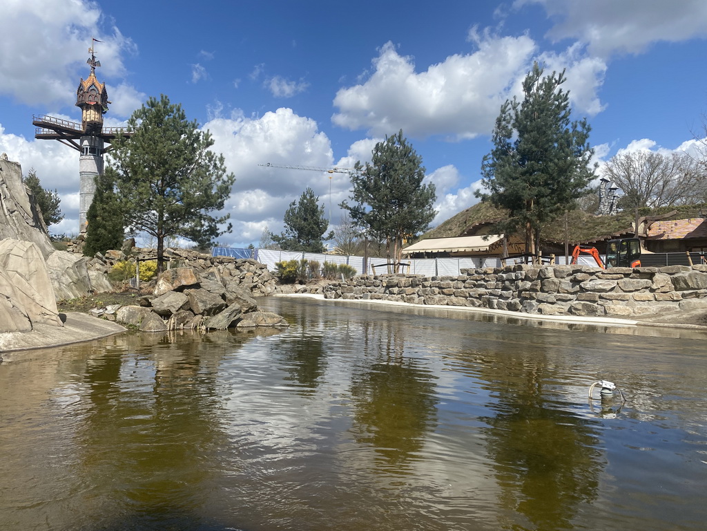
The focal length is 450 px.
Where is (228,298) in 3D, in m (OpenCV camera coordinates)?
(-4.37, 1.15, 15.69)

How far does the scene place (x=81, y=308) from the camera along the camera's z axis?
571 inches

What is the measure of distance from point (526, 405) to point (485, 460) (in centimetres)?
217

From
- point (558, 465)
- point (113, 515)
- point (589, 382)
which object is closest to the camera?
point (113, 515)

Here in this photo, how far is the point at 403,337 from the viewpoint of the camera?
1334cm

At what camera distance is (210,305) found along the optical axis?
47.3 feet

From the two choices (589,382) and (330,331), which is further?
(330,331)

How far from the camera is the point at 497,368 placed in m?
8.62

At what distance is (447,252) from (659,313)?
29756 millimetres

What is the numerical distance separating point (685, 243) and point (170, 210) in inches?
1488

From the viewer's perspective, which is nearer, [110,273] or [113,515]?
[113,515]

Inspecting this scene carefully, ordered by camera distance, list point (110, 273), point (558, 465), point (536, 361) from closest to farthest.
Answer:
1. point (558, 465)
2. point (536, 361)
3. point (110, 273)

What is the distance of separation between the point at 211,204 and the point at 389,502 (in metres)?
23.4

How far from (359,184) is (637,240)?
79.4 feet

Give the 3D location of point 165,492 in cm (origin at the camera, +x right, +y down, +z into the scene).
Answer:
(-145, 174, 344)

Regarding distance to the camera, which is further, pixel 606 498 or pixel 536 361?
pixel 536 361

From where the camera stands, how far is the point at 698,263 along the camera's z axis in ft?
94.4

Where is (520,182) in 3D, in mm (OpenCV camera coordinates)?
(10889, -5366, 29109)

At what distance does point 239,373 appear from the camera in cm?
770

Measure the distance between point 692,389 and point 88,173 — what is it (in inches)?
2521

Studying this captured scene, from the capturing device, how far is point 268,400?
608 centimetres

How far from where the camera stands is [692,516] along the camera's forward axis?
321 centimetres

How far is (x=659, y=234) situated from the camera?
36.9m
